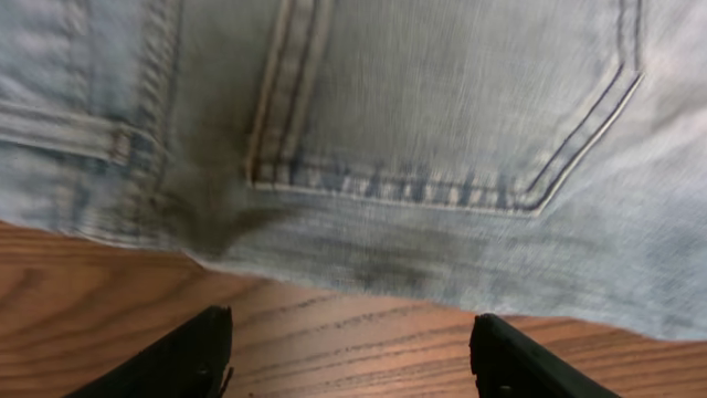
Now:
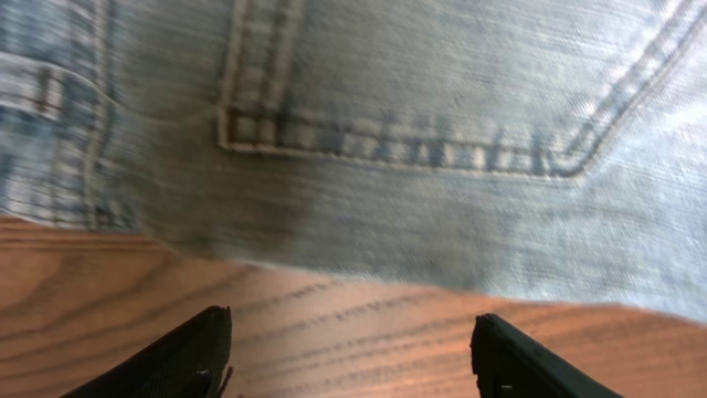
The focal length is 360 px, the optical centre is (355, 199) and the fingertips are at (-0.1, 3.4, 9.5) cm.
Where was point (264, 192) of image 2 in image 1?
[279, 221]
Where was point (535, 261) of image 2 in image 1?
[500, 281]
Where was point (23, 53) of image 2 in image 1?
[102, 115]
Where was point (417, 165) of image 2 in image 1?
[402, 200]
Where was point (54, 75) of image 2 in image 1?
[124, 132]
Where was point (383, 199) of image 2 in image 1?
[375, 227]
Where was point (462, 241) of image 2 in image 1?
[439, 262]
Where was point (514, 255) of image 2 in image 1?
[482, 275]
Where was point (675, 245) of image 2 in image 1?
[619, 270]
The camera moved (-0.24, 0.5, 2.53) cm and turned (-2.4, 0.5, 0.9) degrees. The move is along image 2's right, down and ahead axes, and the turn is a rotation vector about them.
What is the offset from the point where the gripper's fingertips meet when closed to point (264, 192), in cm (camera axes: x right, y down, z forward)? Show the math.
Match in image 1: (279, 221)
Lens distortion: small
With the camera's turn undone = (279, 221) rotated by (2.4, -0.5, -0.9) degrees = (276, 207)
Shift in y = 207 - 192 = 15 px
Pixels from centre = 207 - 199 = 8 px
Depth = (focal length * move down - pixels from centre * move ahead) / shift = (360 * 0.5 - 8 * 2.53) / 15 = (180 - 20.24) / 15 = 159.76 / 15 = 10.7 cm
Right of the camera = (x - centre x) * depth / focal length = (264 - 355) * 10.7 / 360 = -2.7 cm
Down from the camera = (y - centre y) * depth / focal length = (192 - 199) * 10.7 / 360 = -0.2 cm
From the fingertips = (right, down, depth) - fingertips = (-2.7, -0.2, 10.7) - (-0.1, 3.4, 9.5) = (-2.6, -3.6, 1.2) cm
Would the fingertips close on that exact spot? no
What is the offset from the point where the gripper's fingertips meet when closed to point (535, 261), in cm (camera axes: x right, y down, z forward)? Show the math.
Match in image 1: (500, 281)
Lens distortion: small
With the camera's turn undone = (500, 281) rotated by (2.4, -0.5, -0.9) degrees = (496, 263)
Shift in x = 496 - 535 = -39 px
Pixels from centre = 496 - 355 = 141 px
Depth = (focal length * move right - pixels from centre * move ahead) / shift = (360 * (-0.24) - 141 * 2.53) / (-39) = (-86.4 - 356.73) / (-39) = -443.13 / (-39) = 11.4 cm
Right of the camera = (x - centre x) * depth / focal length = (535 - 355) * 11.4 / 360 = 5.7 cm
Down from the camera = (y - centre y) * depth / focal length = (261 - 199) * 11.4 / 360 = 2.0 cm
From the fingertips = (right, down, depth) - fingertips = (5.7, 2.0, 11.4) - (-0.1, 3.4, 9.5) = (5.8, -1.4, 1.9) cm
Would the fingertips close on that exact spot? no
